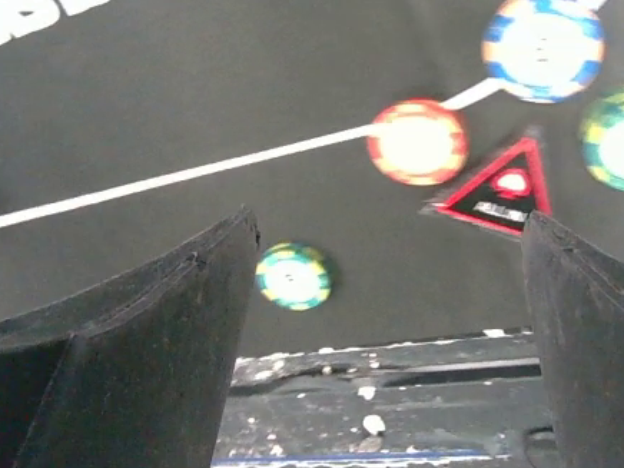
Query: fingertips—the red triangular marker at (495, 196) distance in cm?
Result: 12.2 centimetres
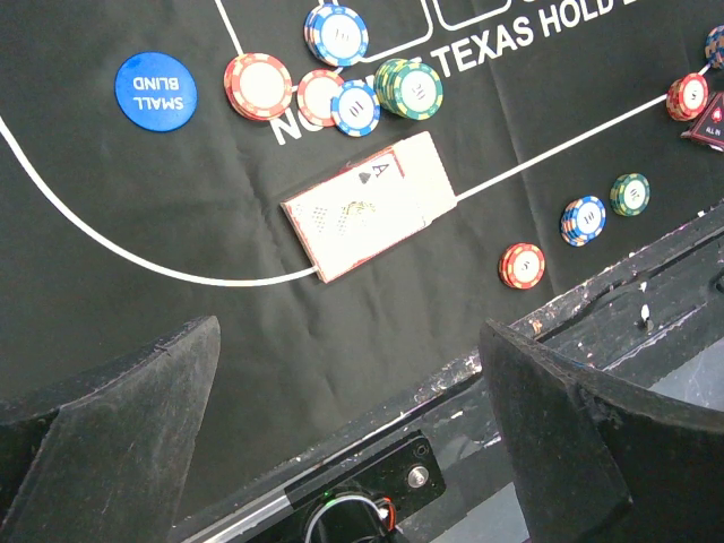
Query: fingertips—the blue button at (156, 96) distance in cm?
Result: 22.9 centimetres
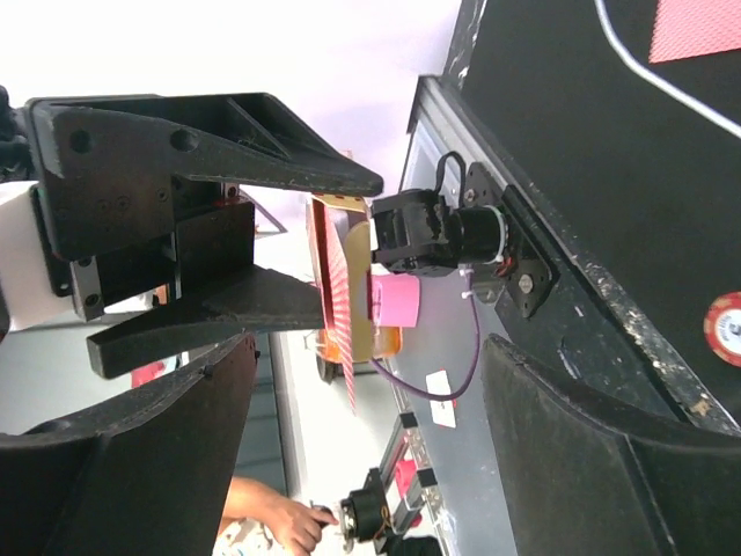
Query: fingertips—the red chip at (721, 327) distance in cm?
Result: 24.3 centimetres
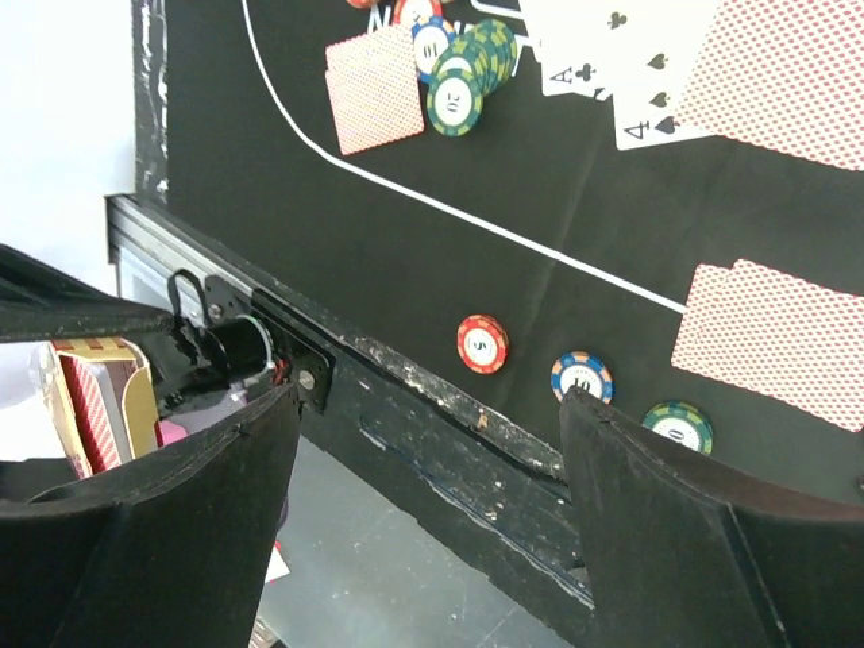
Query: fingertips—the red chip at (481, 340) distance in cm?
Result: 23.4 centimetres
